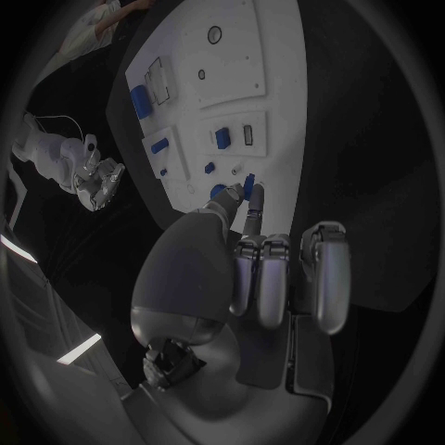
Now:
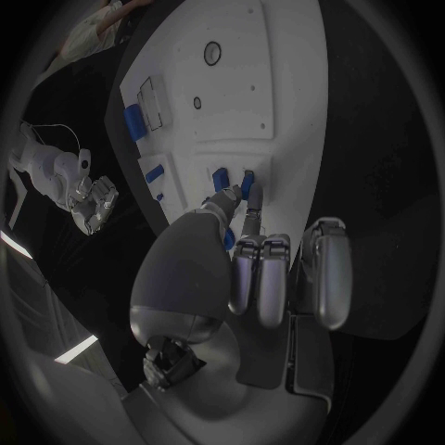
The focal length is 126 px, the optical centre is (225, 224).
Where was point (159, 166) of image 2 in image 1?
[164, 139]
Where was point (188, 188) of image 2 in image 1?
[191, 157]
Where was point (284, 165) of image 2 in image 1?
[276, 118]
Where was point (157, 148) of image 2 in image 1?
[161, 124]
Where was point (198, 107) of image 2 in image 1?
[203, 77]
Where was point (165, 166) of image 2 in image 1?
[170, 138]
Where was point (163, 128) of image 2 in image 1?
[169, 102]
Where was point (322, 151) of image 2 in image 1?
[307, 102]
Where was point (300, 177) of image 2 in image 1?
[292, 126]
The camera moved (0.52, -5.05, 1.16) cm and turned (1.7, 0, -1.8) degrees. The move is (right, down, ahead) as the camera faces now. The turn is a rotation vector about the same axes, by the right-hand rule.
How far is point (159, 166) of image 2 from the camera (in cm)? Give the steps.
Same point in image 1: (164, 139)
Lens distortion: too large to triangulate
Estimated depth ≈ 21.8 cm
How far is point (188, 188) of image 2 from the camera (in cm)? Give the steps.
Same point in image 1: (191, 157)
Lens distortion: too large to triangulate
Estimated depth ≈ 23.7 cm
